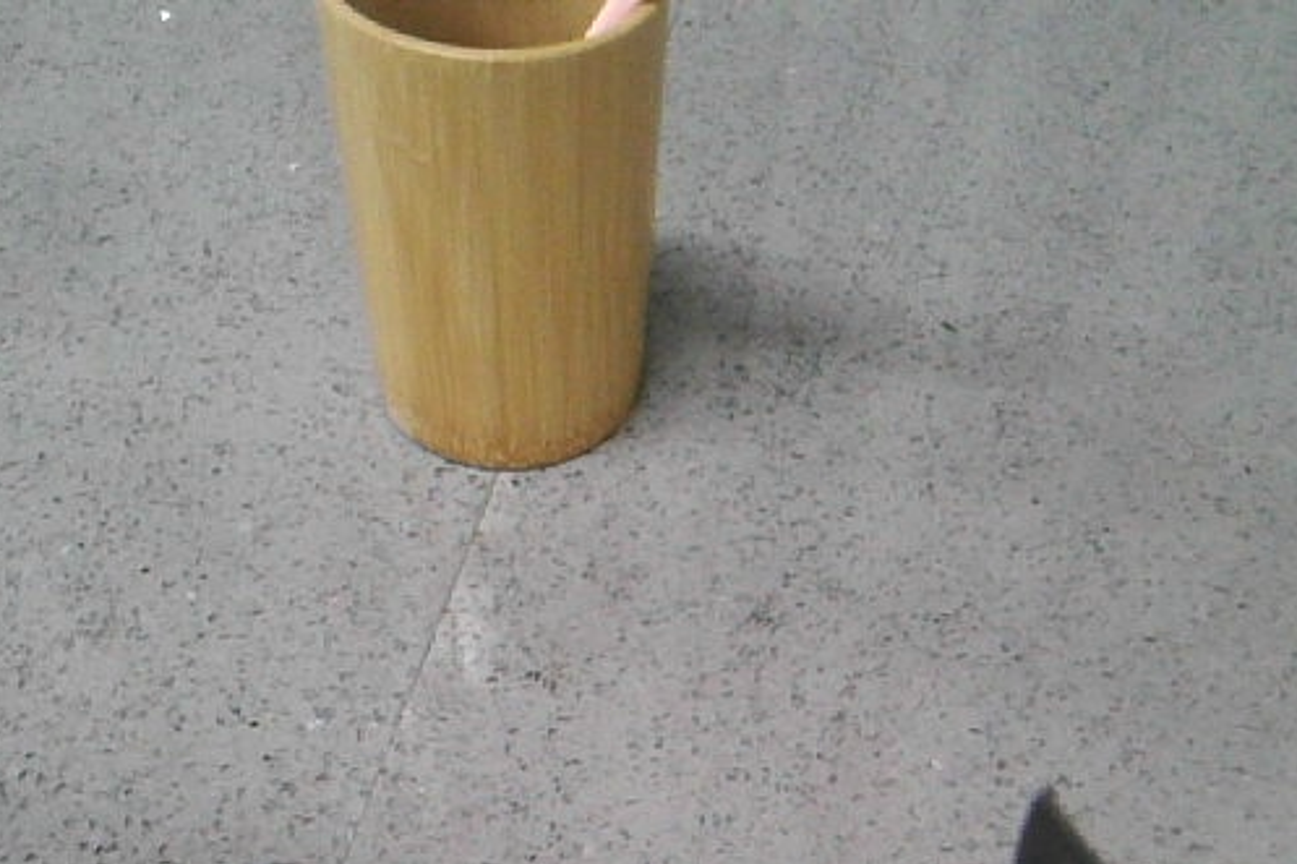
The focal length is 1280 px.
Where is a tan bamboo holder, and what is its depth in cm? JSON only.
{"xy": [497, 131], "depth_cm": 28.3}
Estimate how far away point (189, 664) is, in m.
0.33
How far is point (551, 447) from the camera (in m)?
0.37
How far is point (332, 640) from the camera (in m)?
0.34
